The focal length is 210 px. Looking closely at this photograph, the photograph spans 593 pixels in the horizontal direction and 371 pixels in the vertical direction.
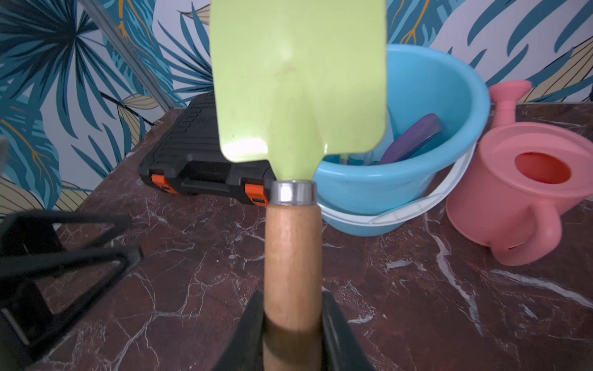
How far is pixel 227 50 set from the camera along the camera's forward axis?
0.085 meters

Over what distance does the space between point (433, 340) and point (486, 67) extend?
464mm

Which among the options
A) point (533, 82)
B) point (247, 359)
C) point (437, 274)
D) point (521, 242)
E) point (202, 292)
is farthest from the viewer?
point (533, 82)

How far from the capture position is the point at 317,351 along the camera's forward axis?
7.6 centimetres

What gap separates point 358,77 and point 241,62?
0.155 ft

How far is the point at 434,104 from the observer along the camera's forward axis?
257mm

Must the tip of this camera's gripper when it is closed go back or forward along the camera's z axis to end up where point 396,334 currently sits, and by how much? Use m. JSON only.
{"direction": "forward", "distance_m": 0.155}

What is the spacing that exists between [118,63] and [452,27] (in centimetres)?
87.3

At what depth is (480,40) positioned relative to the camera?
378 millimetres

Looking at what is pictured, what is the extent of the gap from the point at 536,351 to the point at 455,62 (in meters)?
0.294

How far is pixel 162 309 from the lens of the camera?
33.4 centimetres

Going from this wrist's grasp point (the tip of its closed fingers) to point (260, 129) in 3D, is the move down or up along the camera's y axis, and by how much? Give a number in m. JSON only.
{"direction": "up", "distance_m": 0.071}

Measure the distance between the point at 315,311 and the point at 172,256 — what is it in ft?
1.298

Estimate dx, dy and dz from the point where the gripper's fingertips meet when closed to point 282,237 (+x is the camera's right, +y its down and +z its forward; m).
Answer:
(-0.004, -0.032, -0.019)

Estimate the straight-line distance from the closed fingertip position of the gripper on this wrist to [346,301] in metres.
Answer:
0.224

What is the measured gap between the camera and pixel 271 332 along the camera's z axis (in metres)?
0.076

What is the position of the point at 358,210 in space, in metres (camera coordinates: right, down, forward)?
(0.077, 0.030, 0.242)

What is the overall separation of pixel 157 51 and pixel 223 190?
0.532 meters

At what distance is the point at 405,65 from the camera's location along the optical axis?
27.2cm

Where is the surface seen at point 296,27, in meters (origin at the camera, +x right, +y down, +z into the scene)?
(0.002, -0.057, 0.081)

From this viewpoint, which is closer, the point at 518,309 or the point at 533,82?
the point at 518,309

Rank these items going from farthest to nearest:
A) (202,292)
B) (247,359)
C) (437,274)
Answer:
(202,292) > (437,274) > (247,359)

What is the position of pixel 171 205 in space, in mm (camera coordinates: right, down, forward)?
(-266, 48, 463)

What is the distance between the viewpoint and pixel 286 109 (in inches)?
3.22

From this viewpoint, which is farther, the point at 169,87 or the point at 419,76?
the point at 169,87

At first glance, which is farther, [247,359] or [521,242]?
[521,242]

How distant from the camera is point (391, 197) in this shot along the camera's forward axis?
21.6 cm
